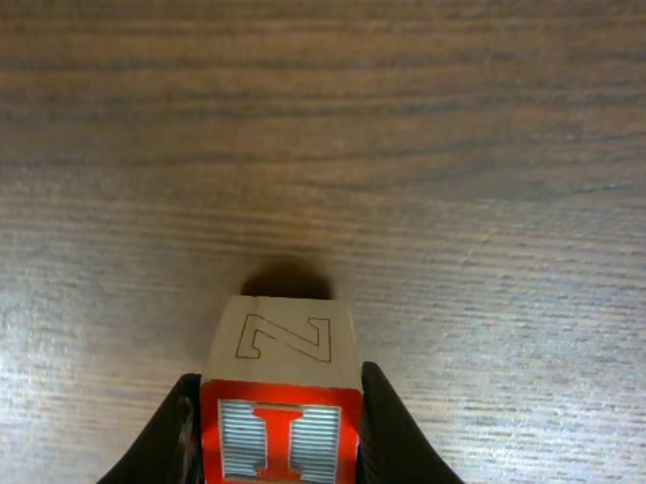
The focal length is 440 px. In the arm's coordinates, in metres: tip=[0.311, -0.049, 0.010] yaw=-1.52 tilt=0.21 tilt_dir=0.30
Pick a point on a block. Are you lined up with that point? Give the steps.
Block: at (283, 381)
Going straight down, the gripper lands at: (265, 397)
Gap right in the picture ≈ 0.004 m
Gap up in the picture ≈ 0.012 m
Picture right, in the arm's axes = (cos(yaw), sin(yaw)) = (cos(-1.52), sin(-1.52)) = (0.051, -0.999)
Picture up, in the arm's axes = (-sin(yaw), cos(yaw)) = (0.999, 0.051)
Move = gap right × picture right + gap up × picture up = 0.004 × (0.051, -0.999) + 0.012 × (0.999, 0.051) = (0.012, -0.003) m
New position = tip + move = (0.311, -0.049) + (0.012, -0.003) = (0.323, -0.052) m
Length of the move = √(0.012² + (-0.003)²) = 0.012 m
Lined up (within 0.02 m)? 0.012 < 0.02, so yes
